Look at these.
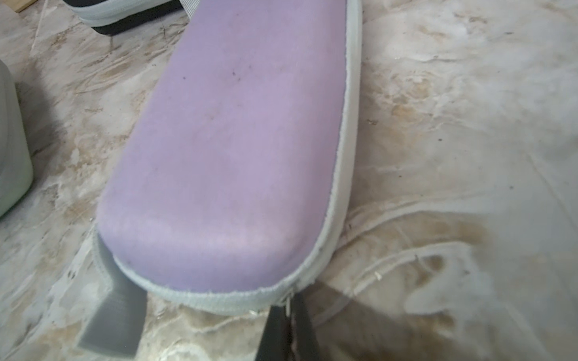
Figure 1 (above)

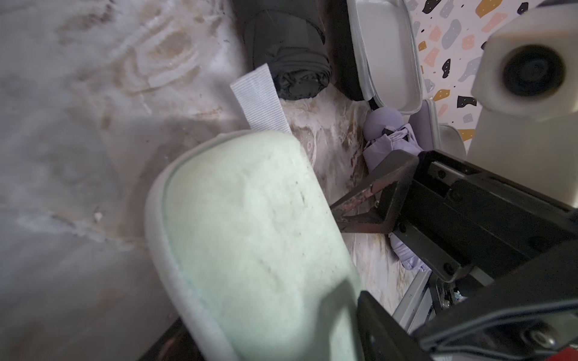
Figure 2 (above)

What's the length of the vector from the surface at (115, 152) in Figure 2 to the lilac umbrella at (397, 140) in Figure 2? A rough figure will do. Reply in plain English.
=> I get 21 centimeters.
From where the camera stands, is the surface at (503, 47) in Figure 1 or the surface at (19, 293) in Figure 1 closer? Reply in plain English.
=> The surface at (503, 47) in Figure 1, I think.
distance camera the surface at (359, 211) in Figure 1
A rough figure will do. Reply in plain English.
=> Its depth is about 11 centimeters.
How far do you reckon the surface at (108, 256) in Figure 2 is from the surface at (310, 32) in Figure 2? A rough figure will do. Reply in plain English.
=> My estimate is 16 centimeters.
